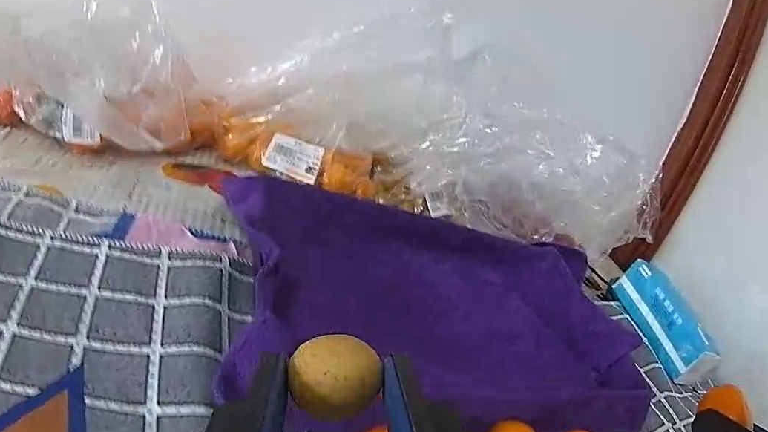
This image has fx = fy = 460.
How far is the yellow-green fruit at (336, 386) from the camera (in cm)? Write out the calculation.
Real size ≈ 2.4 cm
Endpoints: (336, 334), (336, 421)
Apparent size = 421 − 334 = 87 px
Depth = focal length × real size ÷ apparent size = 460 × 2.4 ÷ 87 = 12.7 cm
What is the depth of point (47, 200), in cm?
28.3
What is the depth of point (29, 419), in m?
0.16
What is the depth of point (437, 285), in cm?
38.4
